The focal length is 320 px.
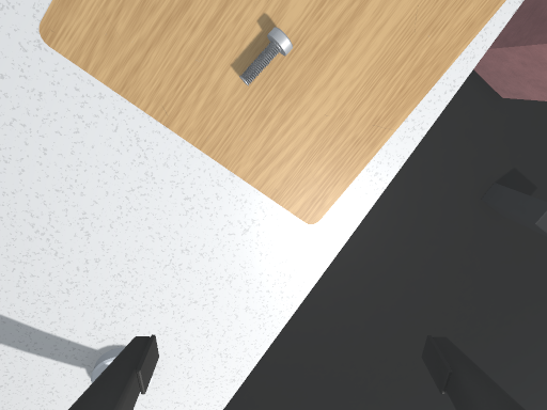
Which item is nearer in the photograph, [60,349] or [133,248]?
[133,248]

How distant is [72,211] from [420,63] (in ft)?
1.63

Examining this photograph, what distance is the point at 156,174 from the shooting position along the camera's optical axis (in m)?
0.41

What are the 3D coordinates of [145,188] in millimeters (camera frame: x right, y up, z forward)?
(-167, 22, 412)

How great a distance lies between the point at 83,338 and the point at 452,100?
5.282 feet

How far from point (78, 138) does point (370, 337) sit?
1.96m

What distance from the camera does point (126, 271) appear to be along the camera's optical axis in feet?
1.48

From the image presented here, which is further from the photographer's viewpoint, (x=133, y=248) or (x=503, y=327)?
(x=503, y=327)

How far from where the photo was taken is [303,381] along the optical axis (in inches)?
76.58

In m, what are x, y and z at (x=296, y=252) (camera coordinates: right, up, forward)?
(0.036, -0.075, 0.496)

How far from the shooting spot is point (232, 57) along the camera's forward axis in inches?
14.71

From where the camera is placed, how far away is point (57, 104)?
35.7cm

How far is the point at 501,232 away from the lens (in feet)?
5.91

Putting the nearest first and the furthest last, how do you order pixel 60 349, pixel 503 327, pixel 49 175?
1. pixel 49 175
2. pixel 60 349
3. pixel 503 327

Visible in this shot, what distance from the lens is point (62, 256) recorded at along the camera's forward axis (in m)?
0.42

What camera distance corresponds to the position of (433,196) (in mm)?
1615

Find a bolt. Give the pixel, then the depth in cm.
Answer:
(267, 54), 36.1 cm

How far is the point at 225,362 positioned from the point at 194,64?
478 millimetres
